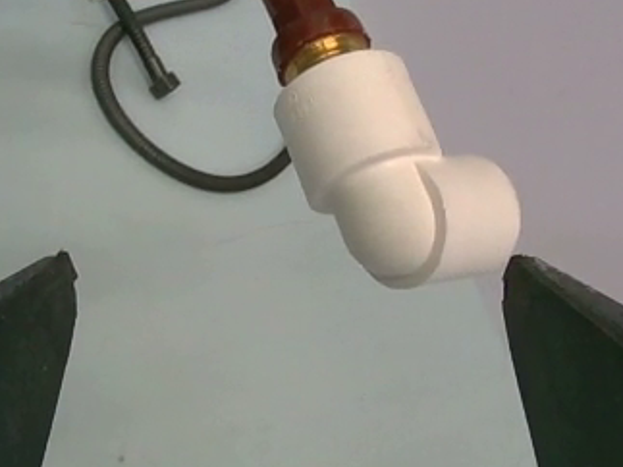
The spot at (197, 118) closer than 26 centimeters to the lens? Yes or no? no
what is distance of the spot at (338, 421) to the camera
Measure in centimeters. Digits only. 58.1
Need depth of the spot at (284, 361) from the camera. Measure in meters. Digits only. 0.572
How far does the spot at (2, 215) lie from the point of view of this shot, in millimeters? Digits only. 471
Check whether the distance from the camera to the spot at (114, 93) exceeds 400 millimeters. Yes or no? yes
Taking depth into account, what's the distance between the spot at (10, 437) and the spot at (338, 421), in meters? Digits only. 0.484
